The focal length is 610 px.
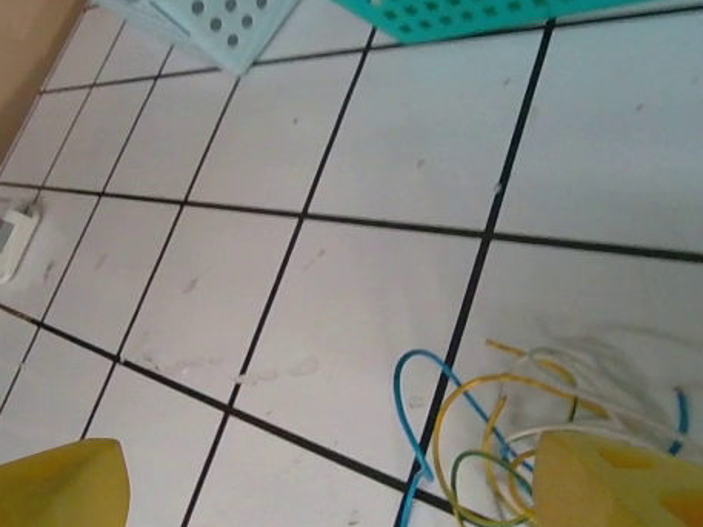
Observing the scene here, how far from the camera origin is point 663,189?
0.21 m

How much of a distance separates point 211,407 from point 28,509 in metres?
0.23

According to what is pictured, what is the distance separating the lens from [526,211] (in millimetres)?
237

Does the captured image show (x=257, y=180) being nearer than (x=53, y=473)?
No

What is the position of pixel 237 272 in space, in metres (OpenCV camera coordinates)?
(-0.059, 0.005, 0.314)

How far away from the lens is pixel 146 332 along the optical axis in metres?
0.34

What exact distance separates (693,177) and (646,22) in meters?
0.07

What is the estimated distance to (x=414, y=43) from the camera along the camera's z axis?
1.004ft

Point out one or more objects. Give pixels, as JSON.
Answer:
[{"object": "cables", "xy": [499, 446]}]

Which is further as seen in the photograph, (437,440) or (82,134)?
(82,134)

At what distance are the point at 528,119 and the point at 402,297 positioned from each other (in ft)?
0.29

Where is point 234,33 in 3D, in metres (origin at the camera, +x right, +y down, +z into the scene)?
(-0.071, -0.139, 0.358)

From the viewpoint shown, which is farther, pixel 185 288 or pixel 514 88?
pixel 185 288

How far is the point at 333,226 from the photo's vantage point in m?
0.29

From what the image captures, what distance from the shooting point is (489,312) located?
22.9cm

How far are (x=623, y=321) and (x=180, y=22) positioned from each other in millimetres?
275

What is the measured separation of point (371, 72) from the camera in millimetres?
316

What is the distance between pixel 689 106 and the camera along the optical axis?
0.714ft
